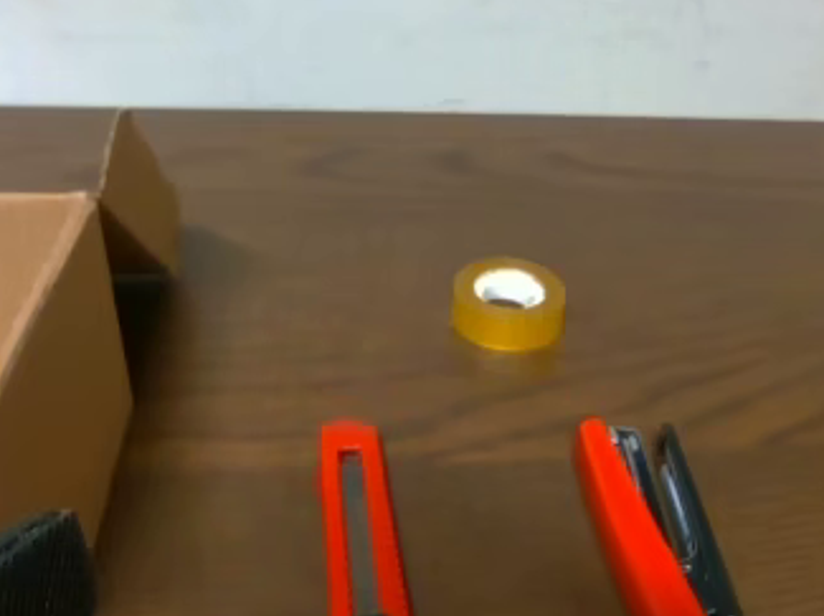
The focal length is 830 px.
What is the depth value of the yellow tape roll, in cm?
~41.7 cm
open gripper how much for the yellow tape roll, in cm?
~5.3 cm
